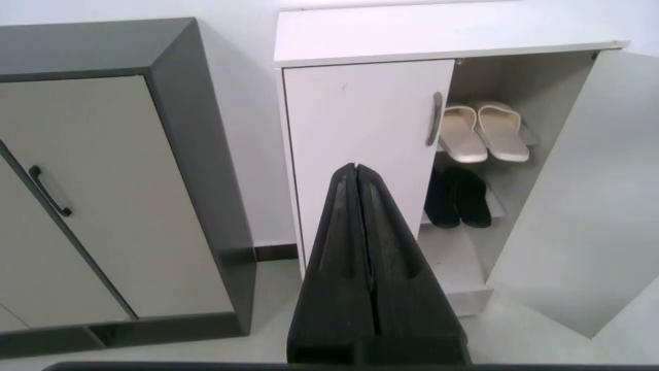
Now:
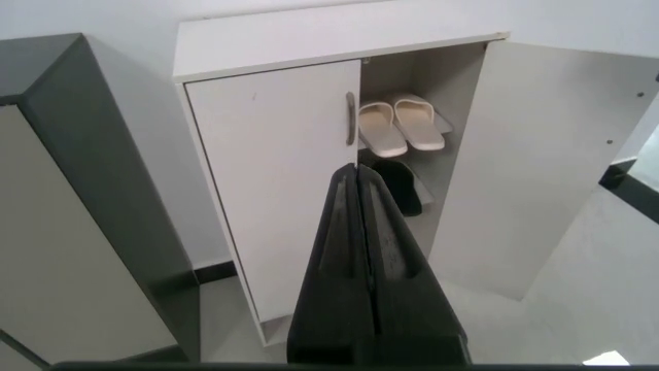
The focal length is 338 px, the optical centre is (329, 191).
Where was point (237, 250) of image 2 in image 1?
[302, 235]
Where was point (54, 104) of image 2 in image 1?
[168, 78]
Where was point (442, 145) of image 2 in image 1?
[526, 158]
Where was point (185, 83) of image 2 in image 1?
[284, 69]
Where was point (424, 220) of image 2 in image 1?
[492, 233]
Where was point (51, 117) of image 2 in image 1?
[166, 90]
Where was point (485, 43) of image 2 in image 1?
[595, 52]
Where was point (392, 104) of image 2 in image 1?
[476, 109]
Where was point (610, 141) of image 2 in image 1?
out of view
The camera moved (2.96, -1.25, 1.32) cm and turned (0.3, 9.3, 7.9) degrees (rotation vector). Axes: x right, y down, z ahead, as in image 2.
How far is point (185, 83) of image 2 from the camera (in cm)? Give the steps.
Match in image 1: (284, 69)
Lens distortion: small
With the camera's turn undone = (284, 69) rotated by (-0.3, -9.3, -7.9) degrees = (210, 78)
Shift in x = 210 − 185 = 25 px
Pixels from centre = 210 − 329 = -119 px
Depth = (focal length × move right − pixels from centre × move ahead) / shift = (338 × 2.96 − (-119) × 1.32) / 25 = (1000.48 − (-157.08)) / 25 = 1157.56 / 25 = 46.3 cm
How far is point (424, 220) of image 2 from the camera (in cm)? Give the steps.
Match in image 1: (492, 233)
Lens distortion: small
With the camera's turn undone = (492, 233) rotated by (-0.3, -9.3, -7.9) degrees = (433, 214)
Shift in x = 433 − 424 = 9 px, too small to triangulate
Estimated depth ≈ 94.1 cm
